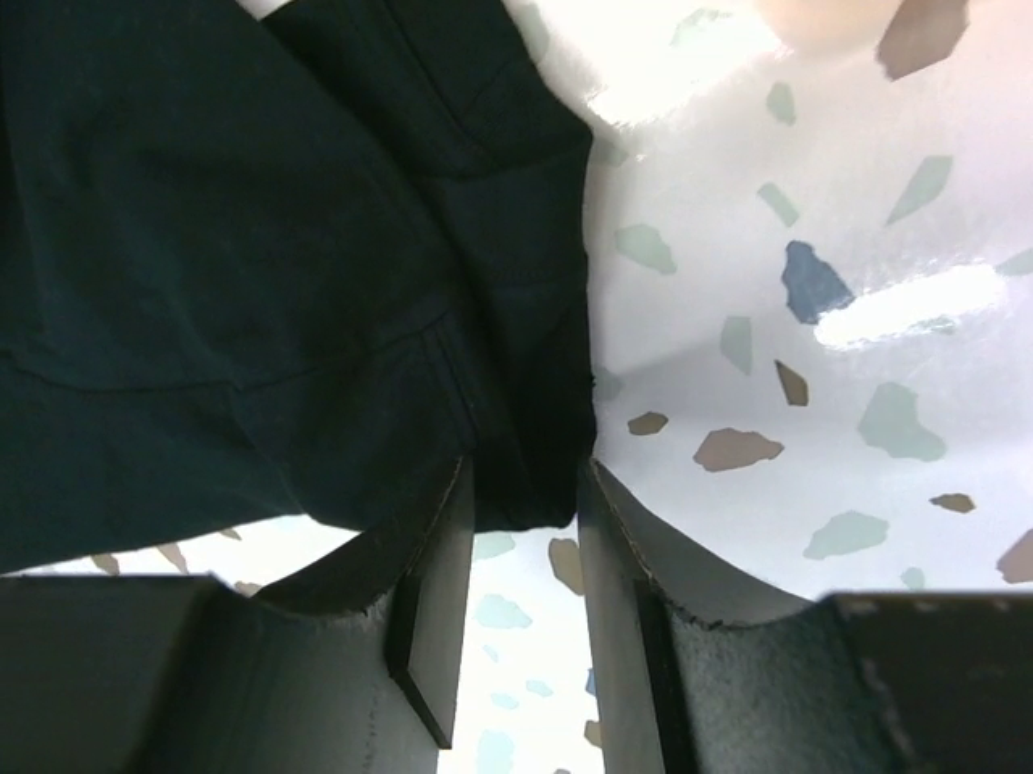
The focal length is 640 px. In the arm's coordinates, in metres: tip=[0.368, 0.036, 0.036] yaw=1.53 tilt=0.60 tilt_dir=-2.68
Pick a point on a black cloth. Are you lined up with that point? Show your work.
Black cloth: pixel (296, 266)
Where the gripper would land if lowered straight down: (544, 445)
Offset right in the picture ~ -0.061 m
Offset up in the picture ~ 0.045 m
Picture right, in the arm's axes = (cos(yaw), sin(yaw)) = (cos(1.53), sin(1.53)) = (0.041, 0.999)
Picture up, in the arm's axes = (-sin(yaw), cos(yaw)) = (-0.999, 0.041)
Move = offset right * picture right + offset up * picture up = -0.061 * (0.041, 0.999) + 0.045 * (-0.999, 0.041) = (-0.047, -0.059) m
Goal = tip + move = (0.368, 0.036) + (-0.047, -0.059) = (0.321, -0.023) m
Length of the move = sqrt((-0.047)**2 + (-0.059)**2) = 0.075 m
Lined up (within 0.02 m)? 0.075 >= 0.02, so no
